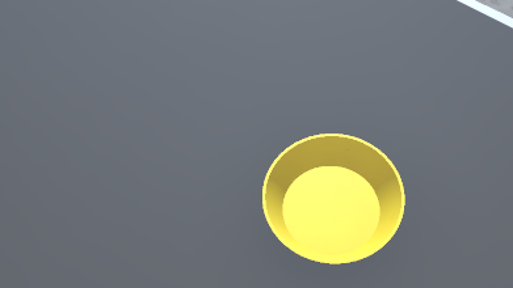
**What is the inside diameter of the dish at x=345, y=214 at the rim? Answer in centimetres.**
6.2 centimeters

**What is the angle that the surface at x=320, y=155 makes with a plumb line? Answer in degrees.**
27 degrees

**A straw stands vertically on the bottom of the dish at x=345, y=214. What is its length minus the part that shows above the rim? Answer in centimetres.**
1.6 centimeters

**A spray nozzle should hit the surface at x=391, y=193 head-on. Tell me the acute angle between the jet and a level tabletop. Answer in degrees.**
26 degrees

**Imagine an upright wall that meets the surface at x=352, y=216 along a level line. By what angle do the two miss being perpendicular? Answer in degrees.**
0 degrees

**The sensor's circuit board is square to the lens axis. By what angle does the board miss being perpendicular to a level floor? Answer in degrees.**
62 degrees

